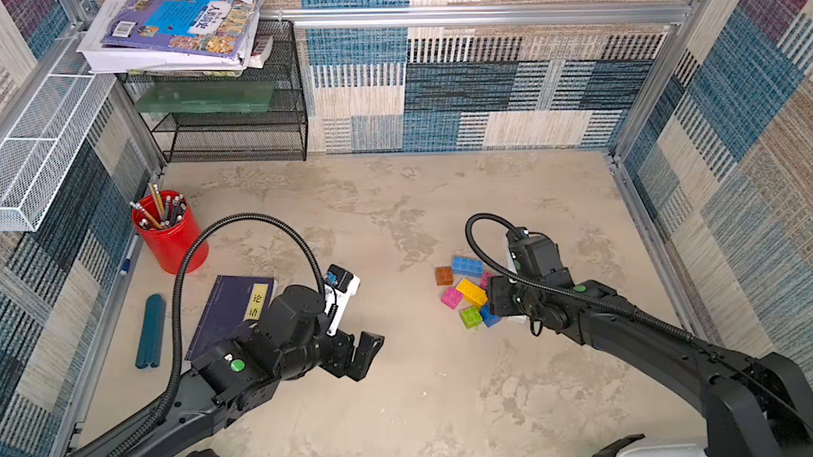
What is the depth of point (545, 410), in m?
0.847
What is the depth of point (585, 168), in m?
1.212
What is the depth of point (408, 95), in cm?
114.6
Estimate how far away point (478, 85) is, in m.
1.131
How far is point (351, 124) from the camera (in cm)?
120.6
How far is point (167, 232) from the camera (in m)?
0.920
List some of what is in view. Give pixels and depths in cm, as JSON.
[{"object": "black wire shelf rack", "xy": [260, 110], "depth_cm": 96.2}]
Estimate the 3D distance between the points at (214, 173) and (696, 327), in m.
1.124
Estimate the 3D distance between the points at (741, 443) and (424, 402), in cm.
50.8
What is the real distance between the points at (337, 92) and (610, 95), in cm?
64.7
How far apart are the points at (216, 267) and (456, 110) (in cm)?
66.6
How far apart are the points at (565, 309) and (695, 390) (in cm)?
17.7
